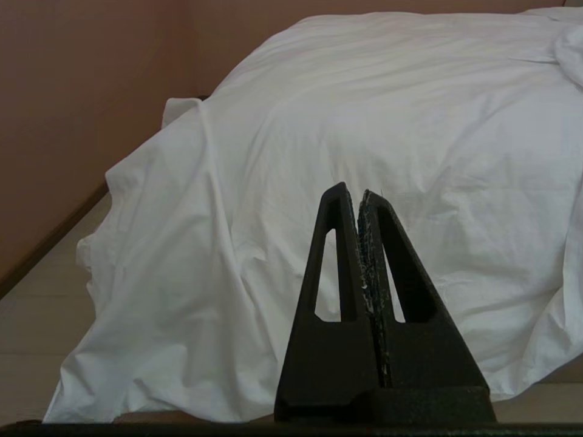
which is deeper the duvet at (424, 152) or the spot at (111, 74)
spot at (111, 74)
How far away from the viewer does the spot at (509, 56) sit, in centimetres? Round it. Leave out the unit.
81
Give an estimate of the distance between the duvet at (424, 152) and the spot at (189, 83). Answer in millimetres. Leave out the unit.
2108
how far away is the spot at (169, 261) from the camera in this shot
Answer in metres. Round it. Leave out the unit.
0.55
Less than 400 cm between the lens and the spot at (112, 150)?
Yes
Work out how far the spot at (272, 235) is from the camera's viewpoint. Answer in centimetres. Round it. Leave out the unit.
51
